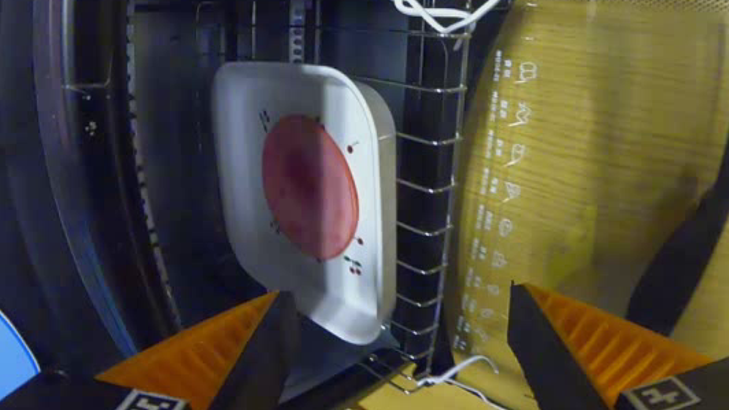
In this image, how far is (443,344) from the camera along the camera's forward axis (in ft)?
0.89

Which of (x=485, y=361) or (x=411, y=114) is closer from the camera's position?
(x=411, y=114)

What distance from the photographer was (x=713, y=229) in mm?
150

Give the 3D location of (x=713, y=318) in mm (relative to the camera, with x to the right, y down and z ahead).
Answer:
(162, 78, 158)

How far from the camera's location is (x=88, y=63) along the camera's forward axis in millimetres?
93

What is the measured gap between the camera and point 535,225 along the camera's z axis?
0.21 metres

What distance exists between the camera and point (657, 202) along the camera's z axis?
0.17m

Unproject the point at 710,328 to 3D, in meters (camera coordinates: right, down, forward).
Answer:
(0.163, 0.084, 0.159)

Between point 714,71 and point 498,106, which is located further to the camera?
point 498,106

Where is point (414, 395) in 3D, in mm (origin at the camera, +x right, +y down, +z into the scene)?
(34, 173, 312)

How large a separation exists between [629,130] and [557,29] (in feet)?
0.21

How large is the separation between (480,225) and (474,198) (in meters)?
0.02

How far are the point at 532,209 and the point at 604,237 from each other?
0.134 ft

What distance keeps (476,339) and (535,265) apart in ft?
0.24

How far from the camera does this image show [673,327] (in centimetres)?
17.1

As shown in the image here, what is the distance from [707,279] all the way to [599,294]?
5.7 centimetres

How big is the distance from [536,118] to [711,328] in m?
0.16

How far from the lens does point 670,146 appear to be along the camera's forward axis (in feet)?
0.51

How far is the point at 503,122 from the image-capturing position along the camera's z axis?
20.8cm

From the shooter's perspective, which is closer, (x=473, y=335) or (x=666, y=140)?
(x=666, y=140)

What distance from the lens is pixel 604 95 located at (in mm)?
170

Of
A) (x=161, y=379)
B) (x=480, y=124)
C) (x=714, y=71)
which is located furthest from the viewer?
(x=480, y=124)

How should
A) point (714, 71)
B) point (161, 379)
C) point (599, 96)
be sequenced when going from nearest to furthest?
point (161, 379) < point (714, 71) < point (599, 96)
